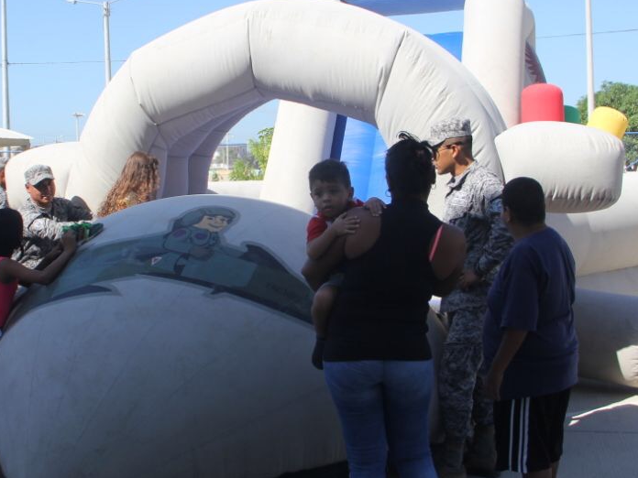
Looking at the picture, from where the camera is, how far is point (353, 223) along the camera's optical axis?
3.34 meters

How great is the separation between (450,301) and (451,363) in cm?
32

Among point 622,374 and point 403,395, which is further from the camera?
point 622,374

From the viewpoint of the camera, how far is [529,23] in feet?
32.8

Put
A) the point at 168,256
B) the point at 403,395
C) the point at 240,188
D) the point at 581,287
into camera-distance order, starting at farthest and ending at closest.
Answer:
the point at 240,188
the point at 581,287
the point at 168,256
the point at 403,395

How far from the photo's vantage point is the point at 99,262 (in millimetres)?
4198

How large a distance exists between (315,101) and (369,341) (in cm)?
338

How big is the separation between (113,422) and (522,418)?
1.61 meters

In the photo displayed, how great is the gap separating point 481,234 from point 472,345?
0.55 m

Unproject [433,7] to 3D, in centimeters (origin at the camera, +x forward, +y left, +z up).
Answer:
(1110, -135, 275)

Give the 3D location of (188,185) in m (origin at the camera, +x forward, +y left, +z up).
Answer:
(8.10, 1.15, 0.47)

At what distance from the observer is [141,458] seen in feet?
11.5

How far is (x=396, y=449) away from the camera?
3.41 meters

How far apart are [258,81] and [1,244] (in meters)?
2.69

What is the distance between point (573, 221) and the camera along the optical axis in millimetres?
7280

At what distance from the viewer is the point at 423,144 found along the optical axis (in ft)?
11.8

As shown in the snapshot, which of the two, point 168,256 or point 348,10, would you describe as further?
point 348,10

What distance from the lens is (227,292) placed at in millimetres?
3973

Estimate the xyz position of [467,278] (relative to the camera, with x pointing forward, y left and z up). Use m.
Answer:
(4.52, -0.71, -0.19)

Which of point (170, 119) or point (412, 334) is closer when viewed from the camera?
point (412, 334)

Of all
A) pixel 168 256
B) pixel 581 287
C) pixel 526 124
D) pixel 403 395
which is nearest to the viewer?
pixel 403 395

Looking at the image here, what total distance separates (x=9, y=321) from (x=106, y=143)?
301 centimetres

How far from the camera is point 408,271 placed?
3343 mm
